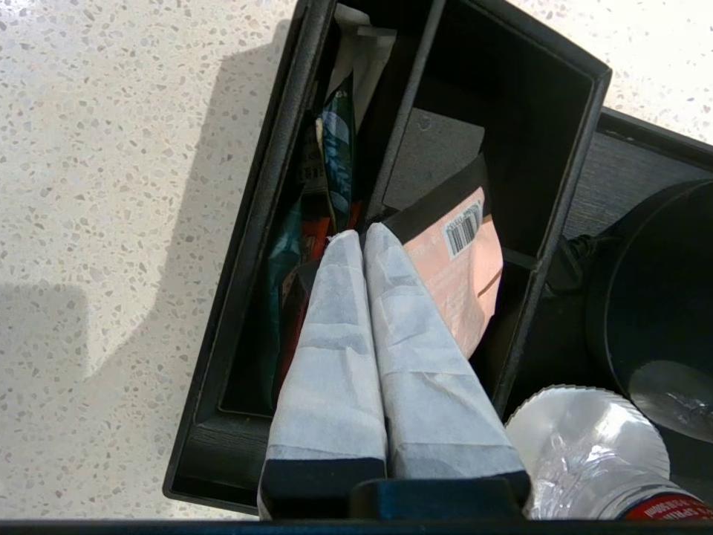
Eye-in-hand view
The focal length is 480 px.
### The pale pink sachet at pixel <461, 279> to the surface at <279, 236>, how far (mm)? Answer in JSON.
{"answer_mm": 66}

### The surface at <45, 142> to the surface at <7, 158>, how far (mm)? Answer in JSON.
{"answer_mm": 19}

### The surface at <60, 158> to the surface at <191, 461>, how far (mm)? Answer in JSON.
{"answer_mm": 165}

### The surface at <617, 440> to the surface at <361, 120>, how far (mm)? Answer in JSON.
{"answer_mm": 212}

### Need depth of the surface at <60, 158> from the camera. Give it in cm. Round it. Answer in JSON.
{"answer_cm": 22}

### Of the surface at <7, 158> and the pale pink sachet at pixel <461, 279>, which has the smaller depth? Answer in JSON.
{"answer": "pale pink sachet at pixel <461, 279>"}

